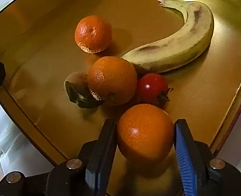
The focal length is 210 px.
The spot at column 95, row 67 to the round orange tangerine seen at column 145, row 132, how far?
about 0.079 metres
what is distance of the round orange tangerine seen at column 145, row 132 to the camera
about 0.106 metres
what depth is the spot at column 28, row 11 at
about 0.250 metres
Say whether the spot at column 148, row 118 is located less than 0.26 metres from the camera that shot this.
yes
Distance, the spot at column 28, row 11 to the spot at column 143, row 154?
about 0.250 metres
Quick one: the spot at column 95, row 67 or the spot at column 143, row 154, which is farther out from the camera?
the spot at column 95, row 67
I'm wondering how far the spot at column 238, row 144 is from the spot at column 148, row 118.
about 0.097 metres
Is the spot at column 238, row 144 nearer to the camera than the spot at column 202, row 190, or the other way round?
the spot at column 202, row 190
